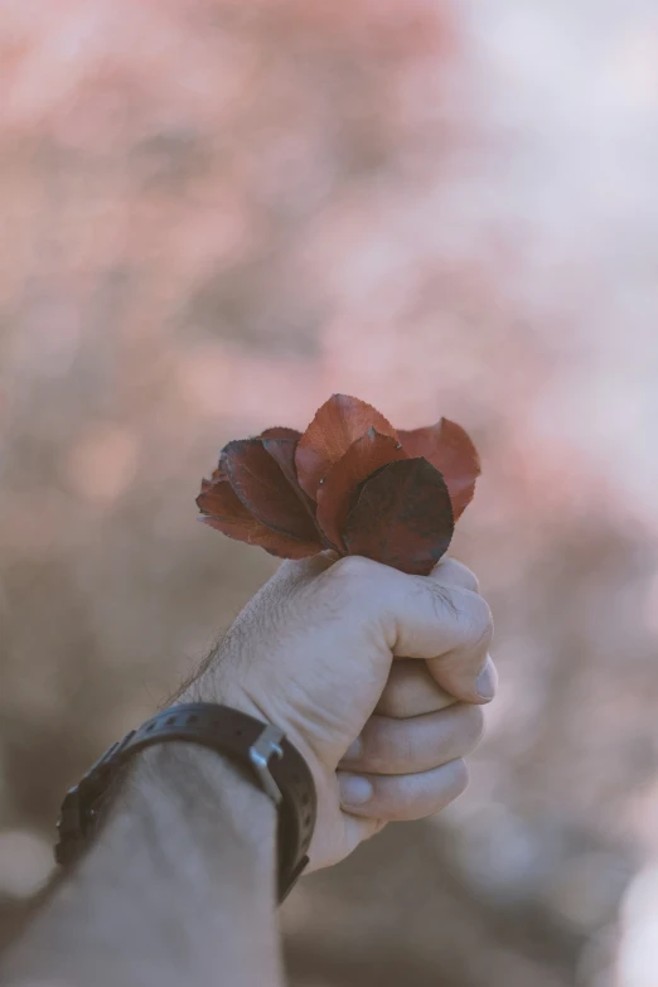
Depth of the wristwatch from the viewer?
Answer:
It's roughly 420 millimetres from the lens.
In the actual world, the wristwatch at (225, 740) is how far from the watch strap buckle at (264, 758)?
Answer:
Just about 14 millimetres.
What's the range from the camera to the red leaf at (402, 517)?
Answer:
Roughly 451 millimetres.
